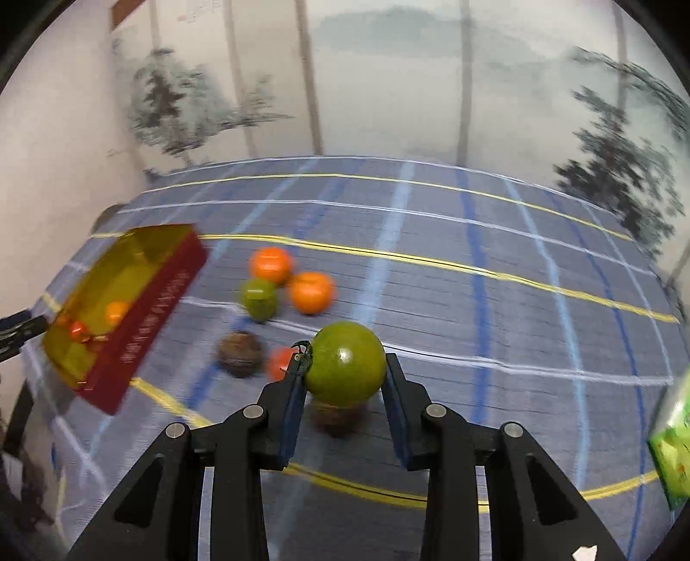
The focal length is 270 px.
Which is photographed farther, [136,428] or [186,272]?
[186,272]

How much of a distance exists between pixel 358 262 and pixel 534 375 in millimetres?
203

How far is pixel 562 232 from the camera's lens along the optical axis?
30.2 centimetres

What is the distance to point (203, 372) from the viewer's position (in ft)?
0.642

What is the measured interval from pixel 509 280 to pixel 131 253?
0.525 metres

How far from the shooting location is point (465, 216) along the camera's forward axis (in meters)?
0.331

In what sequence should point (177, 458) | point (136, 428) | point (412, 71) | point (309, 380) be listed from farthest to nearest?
point (412, 71) → point (136, 428) → point (309, 380) → point (177, 458)

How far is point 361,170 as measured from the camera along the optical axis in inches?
18.29

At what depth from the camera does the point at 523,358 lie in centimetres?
17.9

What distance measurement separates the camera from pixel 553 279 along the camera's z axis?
0.773 feet

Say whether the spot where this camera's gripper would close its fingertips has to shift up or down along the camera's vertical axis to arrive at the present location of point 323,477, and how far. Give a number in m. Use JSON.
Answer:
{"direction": "down", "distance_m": 0.081}

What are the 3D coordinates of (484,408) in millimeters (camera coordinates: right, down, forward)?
(101, 83, 158)

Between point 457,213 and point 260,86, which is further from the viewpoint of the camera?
point 260,86

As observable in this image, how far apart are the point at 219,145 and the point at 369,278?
1.334m

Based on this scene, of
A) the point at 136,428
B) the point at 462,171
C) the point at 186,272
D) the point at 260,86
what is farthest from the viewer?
the point at 260,86

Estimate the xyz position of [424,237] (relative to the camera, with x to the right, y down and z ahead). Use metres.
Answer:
(0.097, -0.065, 0.298)

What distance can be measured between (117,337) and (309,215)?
283 mm

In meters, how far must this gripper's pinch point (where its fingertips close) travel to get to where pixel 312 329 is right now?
0.097

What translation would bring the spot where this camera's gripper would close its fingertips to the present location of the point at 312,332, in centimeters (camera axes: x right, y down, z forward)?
(-2.7, -0.3, 9.0)

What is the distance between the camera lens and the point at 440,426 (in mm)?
67

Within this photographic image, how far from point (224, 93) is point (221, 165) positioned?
70.2 centimetres

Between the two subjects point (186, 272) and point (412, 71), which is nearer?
point (186, 272)

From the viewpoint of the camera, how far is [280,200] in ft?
1.314

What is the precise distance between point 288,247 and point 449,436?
27.5cm

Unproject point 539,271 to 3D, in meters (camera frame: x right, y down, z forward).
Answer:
(0.229, -0.025, 0.247)

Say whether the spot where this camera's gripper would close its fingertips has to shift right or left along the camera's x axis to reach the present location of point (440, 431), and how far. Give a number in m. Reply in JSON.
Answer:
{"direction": "right", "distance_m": 0.028}

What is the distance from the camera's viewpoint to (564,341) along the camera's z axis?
0.596 feet
